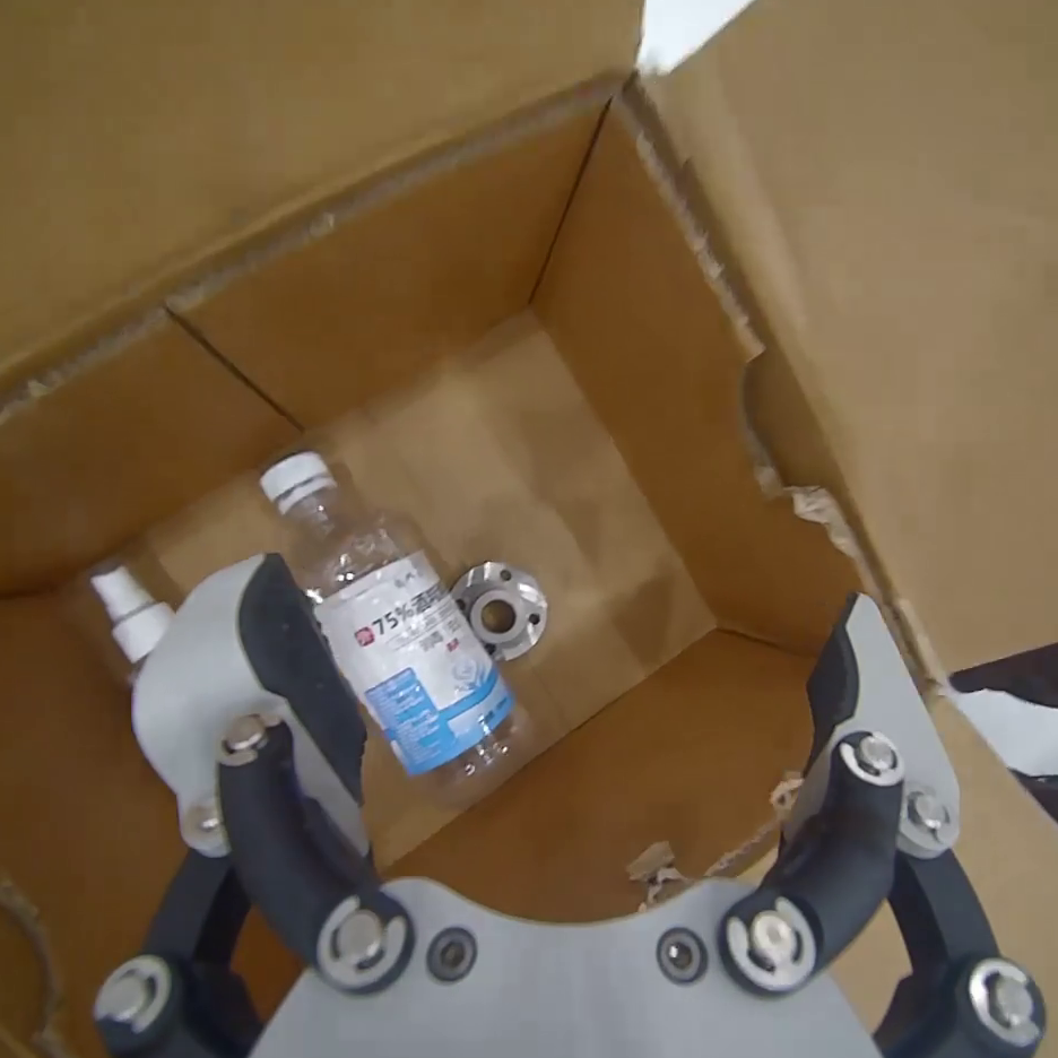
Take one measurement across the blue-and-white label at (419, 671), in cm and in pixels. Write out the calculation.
Real size ≈ 9.1 cm
Endpoints: (360, 577), (468, 747)
Size in the image = √((468 - 360)² + (747 - 577)²) = 201 px
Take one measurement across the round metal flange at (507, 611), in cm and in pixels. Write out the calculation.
Real size ≈ 5.6 cm
Endpoints: (481, 564), (528, 649)
Size in the image = √((528 - 481)² + (649 - 564)²) = 97 px
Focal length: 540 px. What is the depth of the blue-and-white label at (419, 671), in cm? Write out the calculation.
Depth = focal length · real size / size in the image = 540 · 9.1 / 201 = 24.4 cm
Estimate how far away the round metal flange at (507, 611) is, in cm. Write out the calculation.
Depth = focal length · real size / size in the image = 540 · 5.6 / 97 = 31.2 cm
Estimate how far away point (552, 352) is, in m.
0.31
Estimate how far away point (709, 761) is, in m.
0.23
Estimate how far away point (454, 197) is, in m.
0.16
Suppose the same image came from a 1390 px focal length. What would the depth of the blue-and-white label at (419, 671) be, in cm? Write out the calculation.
Depth = focal length · real size / size in the image = 1390 · 9.1 / 201 = 62.9 cm
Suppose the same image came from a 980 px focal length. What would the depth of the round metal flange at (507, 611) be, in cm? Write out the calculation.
Depth = focal length · real size / size in the image = 980 · 5.6 / 97 = 56.6 cm
